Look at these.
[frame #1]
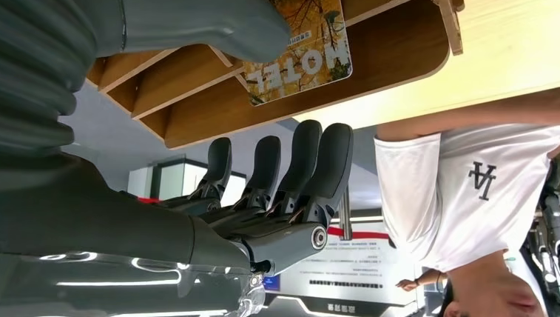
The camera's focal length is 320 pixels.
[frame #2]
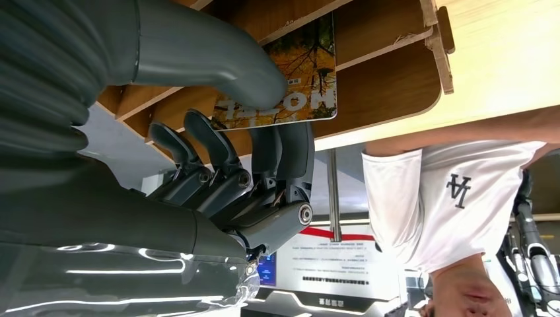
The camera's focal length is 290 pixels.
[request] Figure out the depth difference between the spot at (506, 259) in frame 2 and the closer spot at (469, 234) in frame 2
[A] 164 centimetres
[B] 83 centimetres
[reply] [B]
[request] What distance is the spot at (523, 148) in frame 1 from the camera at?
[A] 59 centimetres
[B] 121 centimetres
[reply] [A]
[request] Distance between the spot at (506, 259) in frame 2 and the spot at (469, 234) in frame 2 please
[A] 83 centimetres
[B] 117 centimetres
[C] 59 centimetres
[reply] [B]
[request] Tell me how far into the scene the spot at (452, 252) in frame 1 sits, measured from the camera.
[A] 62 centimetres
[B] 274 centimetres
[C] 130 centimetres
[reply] [A]
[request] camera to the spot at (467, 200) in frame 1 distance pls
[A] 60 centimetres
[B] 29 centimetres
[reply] [A]
